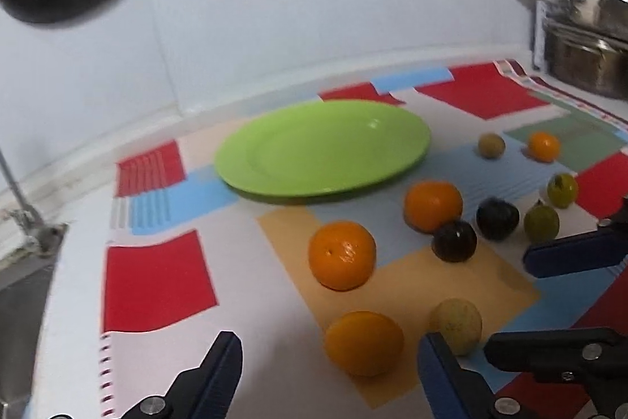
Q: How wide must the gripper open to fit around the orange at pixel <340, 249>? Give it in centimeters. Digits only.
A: 3.9
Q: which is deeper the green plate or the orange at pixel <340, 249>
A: green plate
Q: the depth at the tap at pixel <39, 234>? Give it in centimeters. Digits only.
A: 29.8
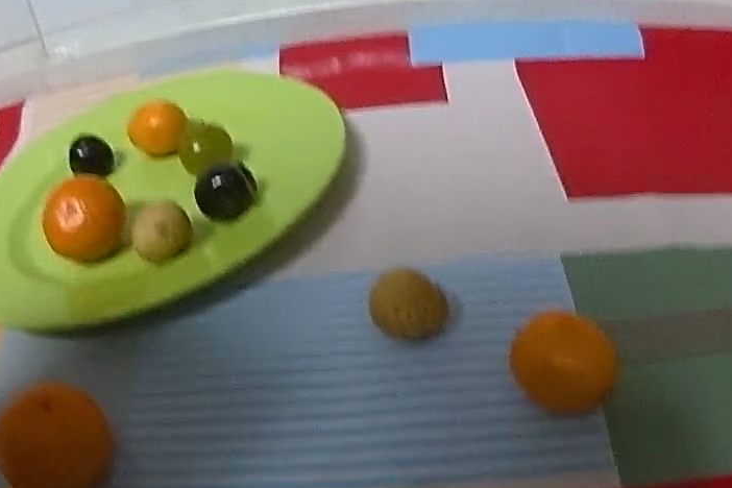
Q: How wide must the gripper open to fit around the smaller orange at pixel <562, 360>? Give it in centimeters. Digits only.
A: 3.4
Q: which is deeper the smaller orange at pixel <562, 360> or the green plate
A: green plate
